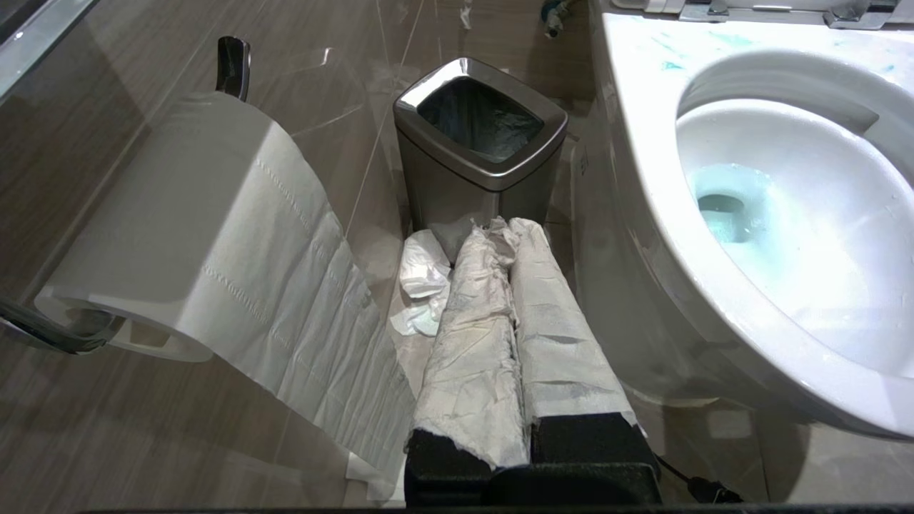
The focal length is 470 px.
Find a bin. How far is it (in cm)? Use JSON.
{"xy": [480, 127], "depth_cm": 78.6}
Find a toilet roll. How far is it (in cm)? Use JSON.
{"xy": [211, 255], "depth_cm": 19.0}
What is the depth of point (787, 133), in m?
0.603
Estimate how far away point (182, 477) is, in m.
0.334
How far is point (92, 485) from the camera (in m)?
0.259
